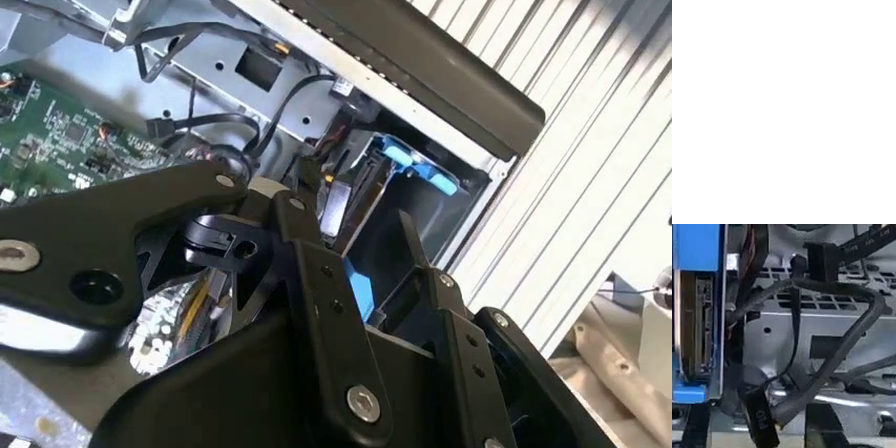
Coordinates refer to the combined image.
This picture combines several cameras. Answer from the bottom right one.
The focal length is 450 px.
### Which one is closer up, the point at (793, 350) or the point at (713, 316)?
The point at (713, 316) is the nearer one.

### From the camera, how far is the disk @ (698, 327)? Roughly is fine.
Roughly 226 mm.

### Distance from the point at (746, 354) to the disk @ (698, 327)? Roughly is fine.
Straight line: 73 mm.

### Along the viewing direction, how far away is the point at (764, 300)? Roughly is fine.
Roughly 285 mm from the viewpoint.

### Which is the far one, the point at (746, 354) or the point at (691, 350)?
The point at (746, 354) is the farther one.

### From the camera, how far is the point at (861, 393)? Roughly is fine.
That's 293 mm.

